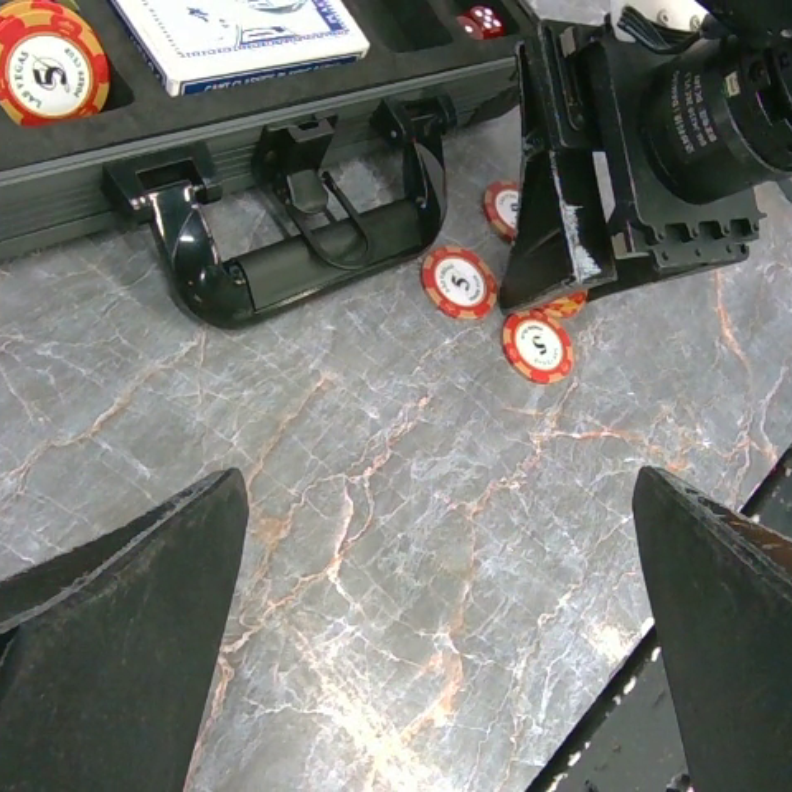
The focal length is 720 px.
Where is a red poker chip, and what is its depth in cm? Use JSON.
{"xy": [459, 279], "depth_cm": 34.5}
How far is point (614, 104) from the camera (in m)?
0.263
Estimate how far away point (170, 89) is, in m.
0.251
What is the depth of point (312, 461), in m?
0.279
